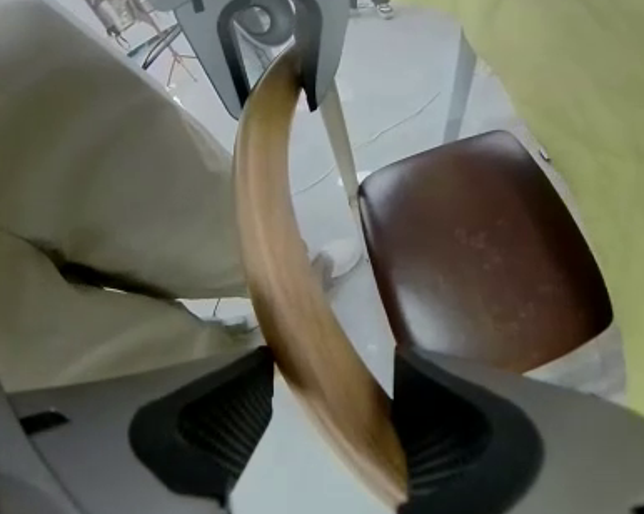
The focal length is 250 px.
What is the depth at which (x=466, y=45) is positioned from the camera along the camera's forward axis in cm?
34.5

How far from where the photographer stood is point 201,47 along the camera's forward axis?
0.12 meters

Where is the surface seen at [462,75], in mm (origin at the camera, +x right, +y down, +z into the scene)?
(301, -380, 412)

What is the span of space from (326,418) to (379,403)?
0.070ft

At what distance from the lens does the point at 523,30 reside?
6.38 inches

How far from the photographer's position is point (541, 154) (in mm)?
764

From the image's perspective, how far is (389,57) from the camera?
117.9 cm

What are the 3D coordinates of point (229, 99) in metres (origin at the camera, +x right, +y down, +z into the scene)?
(-0.066, -0.109, 0.152)

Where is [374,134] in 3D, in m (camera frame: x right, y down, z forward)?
(0.233, -0.542, 1.025)

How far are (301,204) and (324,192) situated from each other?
0.11 m

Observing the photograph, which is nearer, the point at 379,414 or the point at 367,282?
the point at 379,414

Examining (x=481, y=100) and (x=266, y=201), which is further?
(x=481, y=100)

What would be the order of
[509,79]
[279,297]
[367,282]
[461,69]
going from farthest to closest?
[367,282]
[461,69]
[509,79]
[279,297]

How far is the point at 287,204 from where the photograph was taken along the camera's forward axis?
0.359 ft

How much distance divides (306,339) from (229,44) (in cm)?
17.0

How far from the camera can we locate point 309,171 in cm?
106.0

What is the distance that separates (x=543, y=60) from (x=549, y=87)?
0.03 meters

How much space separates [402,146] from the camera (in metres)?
0.96

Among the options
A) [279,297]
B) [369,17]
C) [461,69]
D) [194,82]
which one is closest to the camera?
[279,297]

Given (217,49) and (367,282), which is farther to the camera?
(367,282)

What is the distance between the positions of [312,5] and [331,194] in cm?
88.2

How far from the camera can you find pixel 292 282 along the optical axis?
10.0 cm

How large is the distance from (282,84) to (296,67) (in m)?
0.03
